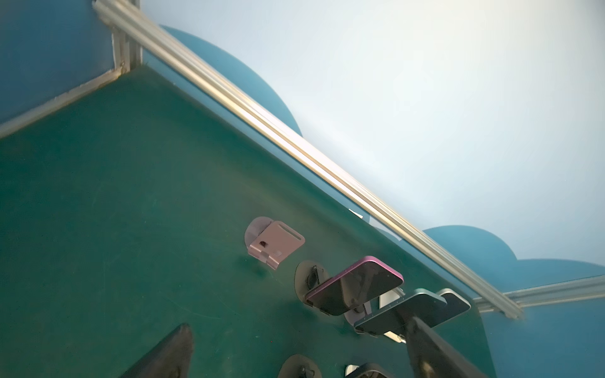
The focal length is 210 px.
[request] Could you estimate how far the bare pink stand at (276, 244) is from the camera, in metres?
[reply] 0.332
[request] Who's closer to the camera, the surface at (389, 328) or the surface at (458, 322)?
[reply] surface at (389, 328)
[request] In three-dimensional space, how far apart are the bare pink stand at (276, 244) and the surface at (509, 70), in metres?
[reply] 0.417
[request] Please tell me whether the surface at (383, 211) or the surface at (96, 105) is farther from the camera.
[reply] surface at (383, 211)
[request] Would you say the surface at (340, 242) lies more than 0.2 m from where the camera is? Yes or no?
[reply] Yes.
